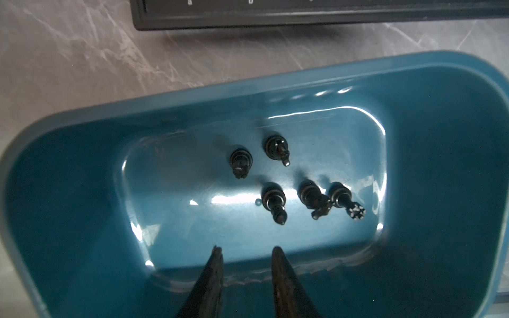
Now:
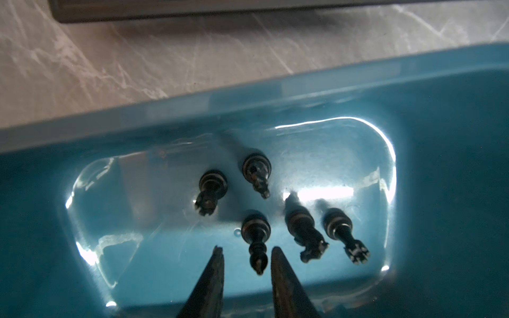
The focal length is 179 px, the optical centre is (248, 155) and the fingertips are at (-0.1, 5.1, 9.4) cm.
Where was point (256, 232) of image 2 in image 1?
[275, 198]
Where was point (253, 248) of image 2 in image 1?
[274, 209]
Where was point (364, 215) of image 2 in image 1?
[361, 187]
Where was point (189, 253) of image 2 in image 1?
[217, 220]
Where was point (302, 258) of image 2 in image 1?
[313, 216]
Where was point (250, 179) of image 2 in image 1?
[276, 150]
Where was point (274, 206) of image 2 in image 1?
[289, 179]
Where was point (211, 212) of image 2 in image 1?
[243, 177]
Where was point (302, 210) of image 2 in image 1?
[311, 182]
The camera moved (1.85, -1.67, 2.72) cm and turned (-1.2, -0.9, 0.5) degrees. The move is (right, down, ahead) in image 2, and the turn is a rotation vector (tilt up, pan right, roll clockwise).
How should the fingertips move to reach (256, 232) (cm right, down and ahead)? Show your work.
Same point in image 1: (275, 198)
Lens distortion: small
Corrected for the turn = (275, 198) rotated by (1.2, 0.9, -0.5) degrees = (278, 194)
Shift in y = 194 − 232 = -38 px
Pixels from centre = 194 − 155 = 39 px
Depth = (focal length × move down − pixels from centre × move ahead) / shift = (179 × (-1.67) − 39 × 2.72) / (-38) = (-298.93 − 106.08) / (-38) = -405.01 / (-38) = 10.7 cm
Right of the camera ≈ 0.5 cm
Down from the camera ≈ 4.3 cm
Offset = (right, down, depth) − fingertips = (0.5, 4.3, 10.7) − (-0.1, 5.1, 9.4) = (0.6, -0.8, 1.3) cm
Would the fingertips close on that exact spot? no
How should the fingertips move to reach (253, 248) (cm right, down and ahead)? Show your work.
Same point in image 1: (274, 209)
Lens distortion: small
Corrected for the turn = (274, 209) rotated by (1.2, 0.9, -0.5) degrees = (277, 205)
Shift in y = 205 − 248 = -43 px
Pixels from centre = 205 − 155 = 50 px
Depth = (focal length × move down − pixels from centre × move ahead) / shift = (179 × (-1.67) − 50 × 2.72) / (-43) = (-298.93 − 136) / (-43) = -434.93 / (-43) = 10.1 cm
Right of the camera ≈ 0.3 cm
Down from the camera ≈ 4.9 cm
Offset = (right, down, depth) − fingertips = (0.3, 4.9, 10.1) − (-0.1, 5.1, 9.4) = (0.4, -0.2, 0.7) cm
Would the fingertips close on that exact spot? maybe
